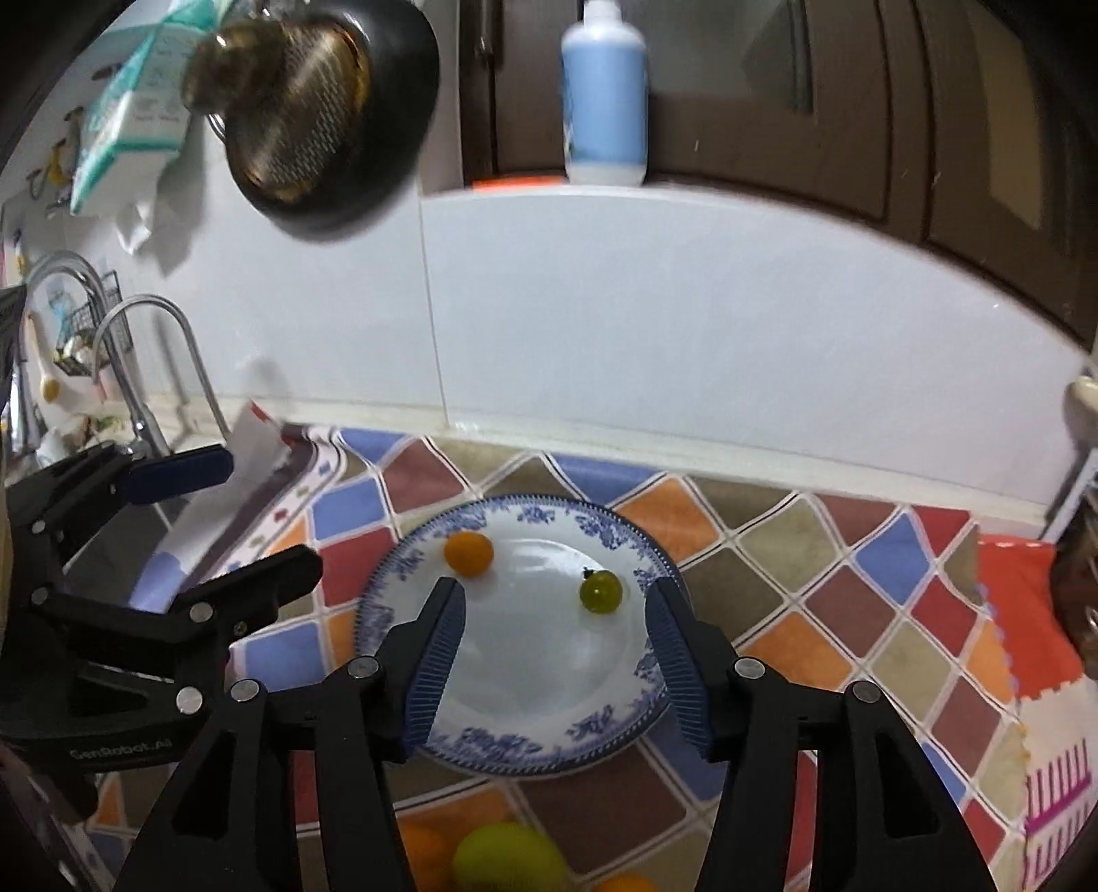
Q1. Please estimate how far the small orange fruit @ (469, 553) lies from the blue-and-white plate @ (550, 721).
A. 130 mm
B. 223 mm
C. 75 mm
A1. A

Q2. More than 46 mm wide: is that true of the small green fruit @ (602, 592)?
A. Yes
B. No
A2. B

Q3. gripper aperture needed for the small orange fruit @ (469, 553)?
A. 57 mm
B. 89 mm
C. 36 mm
D. 23 mm
A3. C

